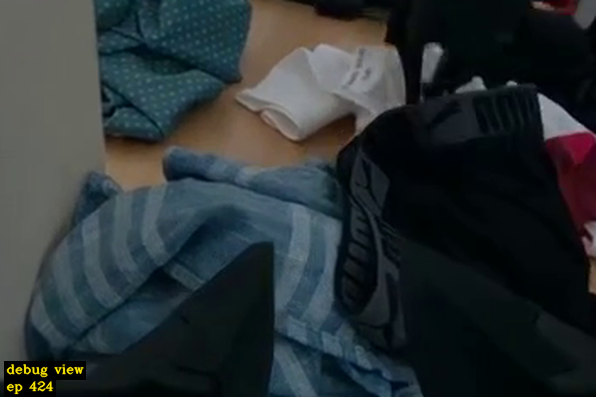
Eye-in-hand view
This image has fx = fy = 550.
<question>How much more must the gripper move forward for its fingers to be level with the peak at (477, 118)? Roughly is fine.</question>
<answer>About 21 cm.</answer>
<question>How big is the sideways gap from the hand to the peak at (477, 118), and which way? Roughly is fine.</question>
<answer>Right: 10 cm.</answer>
